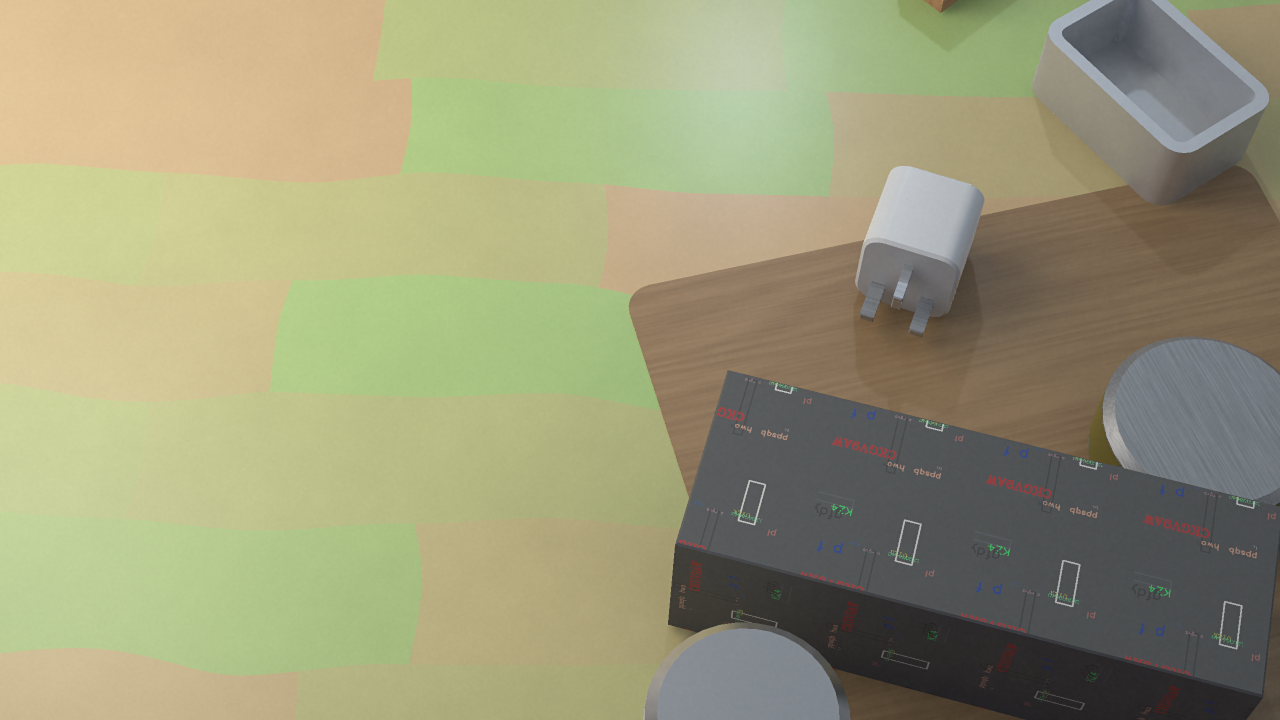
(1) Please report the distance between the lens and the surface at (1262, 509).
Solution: About 71.4 cm
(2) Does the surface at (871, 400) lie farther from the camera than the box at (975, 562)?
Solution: Yes
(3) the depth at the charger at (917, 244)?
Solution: About 80.8 cm
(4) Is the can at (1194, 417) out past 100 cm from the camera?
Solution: No
